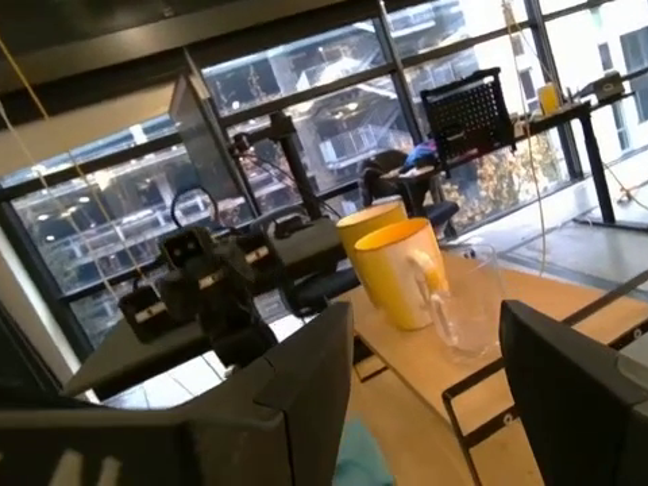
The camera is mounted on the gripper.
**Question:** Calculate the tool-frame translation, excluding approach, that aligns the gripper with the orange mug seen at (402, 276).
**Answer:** Right: 0.1 cm, down: 13.1 cm

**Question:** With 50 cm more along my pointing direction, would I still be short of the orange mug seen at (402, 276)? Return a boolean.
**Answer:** False

